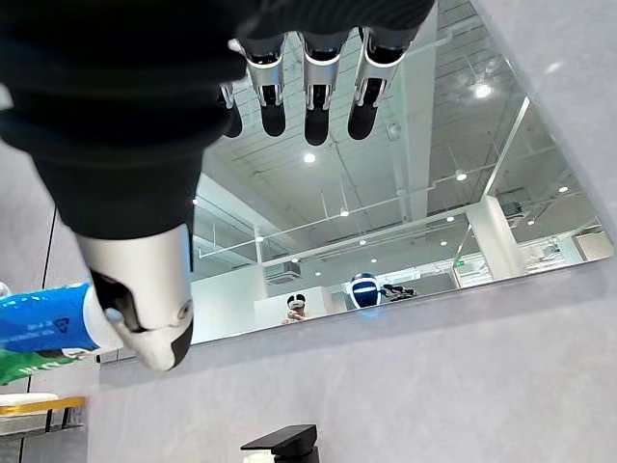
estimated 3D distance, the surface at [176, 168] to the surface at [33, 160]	20 mm.
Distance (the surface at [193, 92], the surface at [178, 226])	26 mm.
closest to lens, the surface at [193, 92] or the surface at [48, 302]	The surface at [193, 92].
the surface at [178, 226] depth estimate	61 mm.
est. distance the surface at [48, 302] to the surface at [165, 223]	169 mm.
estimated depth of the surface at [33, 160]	46 mm.
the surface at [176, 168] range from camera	51 mm.
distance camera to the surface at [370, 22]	64 mm.
